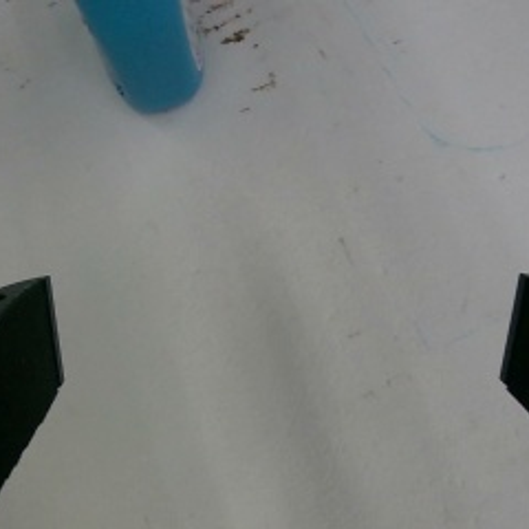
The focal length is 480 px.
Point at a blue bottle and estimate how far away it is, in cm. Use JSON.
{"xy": [142, 29], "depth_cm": 19.1}
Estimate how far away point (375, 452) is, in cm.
21.2
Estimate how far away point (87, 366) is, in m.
0.230
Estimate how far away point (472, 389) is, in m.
0.215
